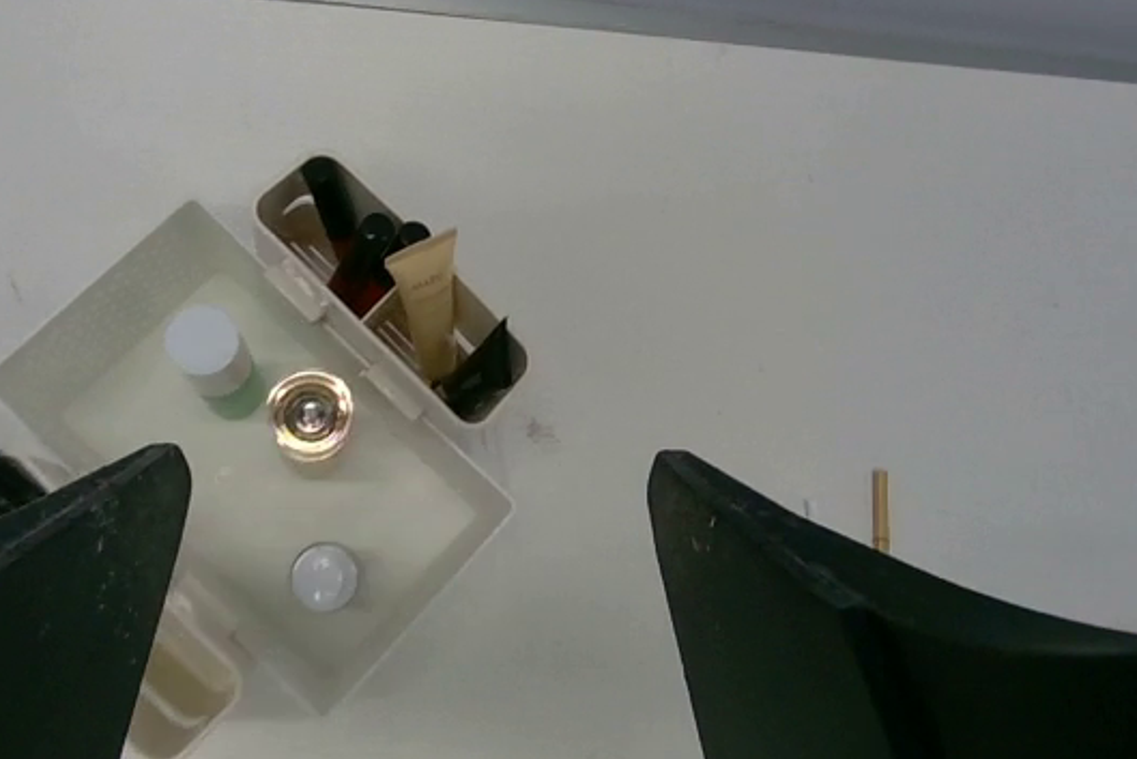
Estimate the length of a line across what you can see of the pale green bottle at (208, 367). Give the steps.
Physical size ≈ 2.8 cm
Endpoints: (189, 383), (243, 340)
Size in pixels = √((243 - 189)² + (383 - 340)²) = 69 px
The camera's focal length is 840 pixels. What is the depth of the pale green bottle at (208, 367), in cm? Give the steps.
Depth = focal length · physical size / size in pixels = 840 · 2.8 / 69 = 34.1 cm
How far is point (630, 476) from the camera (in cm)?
46.9
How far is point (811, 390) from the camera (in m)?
0.494
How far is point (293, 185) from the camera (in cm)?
33.7
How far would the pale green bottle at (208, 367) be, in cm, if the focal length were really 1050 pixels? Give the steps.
Depth = focal length · physical size / size in pixels = 1050 · 2.8 / 69 = 42.6 cm
